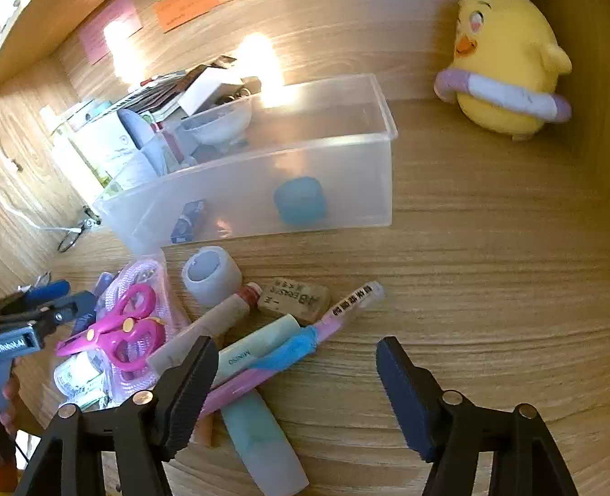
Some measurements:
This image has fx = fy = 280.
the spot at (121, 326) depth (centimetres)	15
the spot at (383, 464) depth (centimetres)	10
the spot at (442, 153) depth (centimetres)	24
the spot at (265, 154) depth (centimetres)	16
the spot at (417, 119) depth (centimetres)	31
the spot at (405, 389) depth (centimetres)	8
